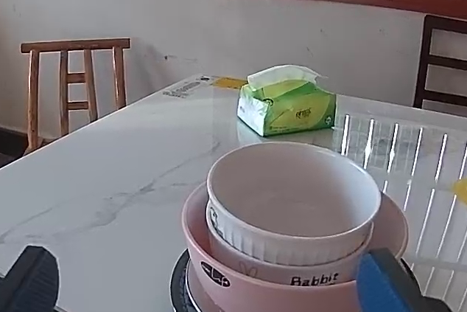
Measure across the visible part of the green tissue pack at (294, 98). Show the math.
True size: about 15.4 cm
Edge pixels: (237, 105), (334, 94)
Apparent size = sqrt((334 - 237)^2 + (105 - 94)^2) = 98 px
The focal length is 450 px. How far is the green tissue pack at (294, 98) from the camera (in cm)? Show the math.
Depth = focal length * true size / apparent size = 450 * 15.4 / 98 = 70.7 cm
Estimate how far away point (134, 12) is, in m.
1.626
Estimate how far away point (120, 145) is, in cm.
63.8
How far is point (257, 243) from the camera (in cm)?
24.5
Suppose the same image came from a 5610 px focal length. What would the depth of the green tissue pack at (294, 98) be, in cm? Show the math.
Depth = focal length * true size / apparent size = 5610 * 15.4 / 98 = 881.6 cm
